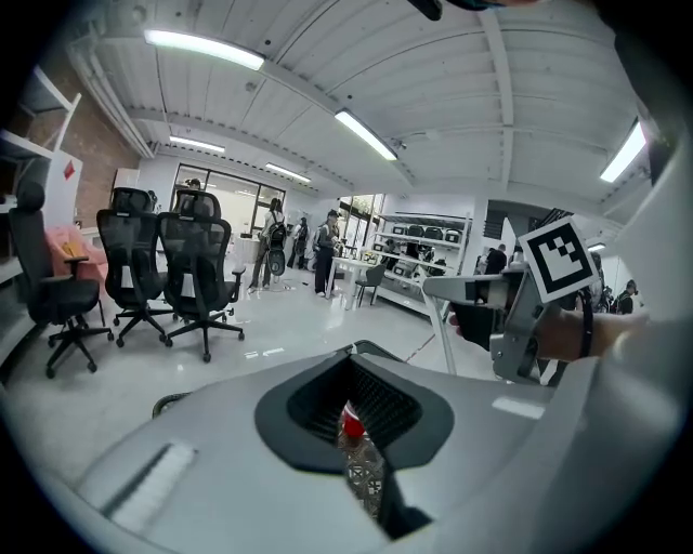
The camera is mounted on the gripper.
Operator: Does point <422, 132> appear closer to the camera than the pink cup near <349, 424> in this picture?
Robot: no
Operator: Which of point <325, 304> and point <291, 203> is the camera farther from?
Robot: point <291, 203>
Operator: Give me the range from the camera to point <348, 158>.
Robot: 3.11 m
Operator: I want to know how far point <325, 304> is from the pink cup near <349, 424>.
Robot: 2.43 m
Operator: In the actual world, point <210, 174> is how far from point <327, 275>?
Robot: 4.29 m
Operator: Under 2.4 m from the camera, point <308, 193>?
Robot: no
Operator: Tell me the distance from the viewpoint to point <210, 174>.
Robot: 3.29 m
